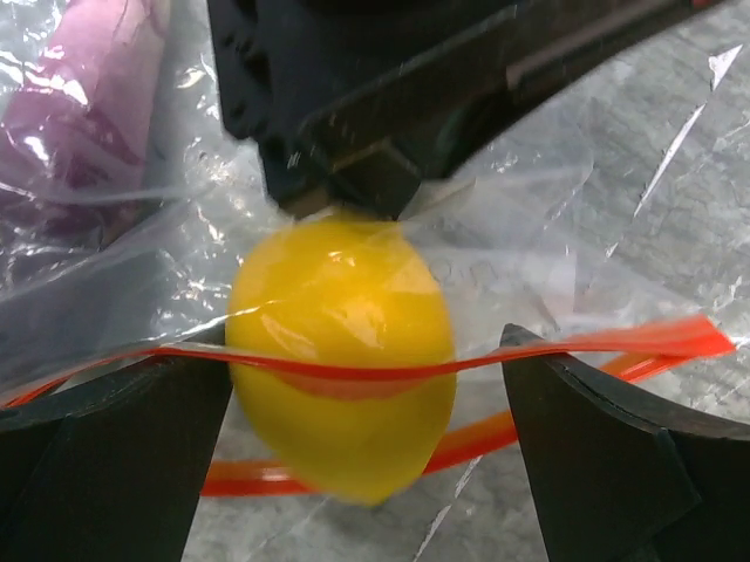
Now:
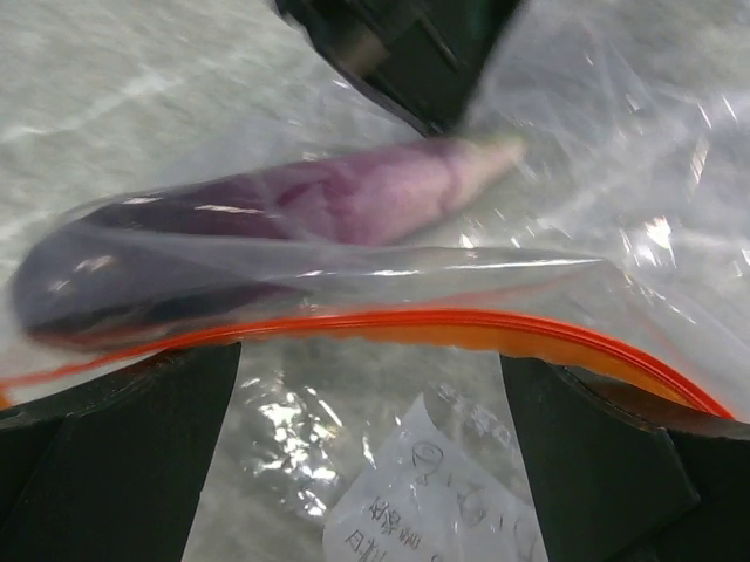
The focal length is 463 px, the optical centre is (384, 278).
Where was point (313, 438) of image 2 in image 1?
out of view
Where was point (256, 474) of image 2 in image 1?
out of view
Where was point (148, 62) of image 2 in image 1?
out of view
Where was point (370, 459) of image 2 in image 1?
hidden
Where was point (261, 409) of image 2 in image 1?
out of view
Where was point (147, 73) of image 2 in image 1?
out of view
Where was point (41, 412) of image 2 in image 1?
on the gripper
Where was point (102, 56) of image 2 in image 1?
out of view
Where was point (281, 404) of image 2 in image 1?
out of view
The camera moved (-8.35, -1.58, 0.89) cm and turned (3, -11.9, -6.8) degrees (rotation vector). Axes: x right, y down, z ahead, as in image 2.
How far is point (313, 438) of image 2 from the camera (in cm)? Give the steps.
Same point in image 1: out of view, so can't triangulate
Depth by eye ≈ 17.5 cm
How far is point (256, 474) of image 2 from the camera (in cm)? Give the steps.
Same point in image 1: out of view, so can't triangulate
Depth by eye ≈ 17.5 cm
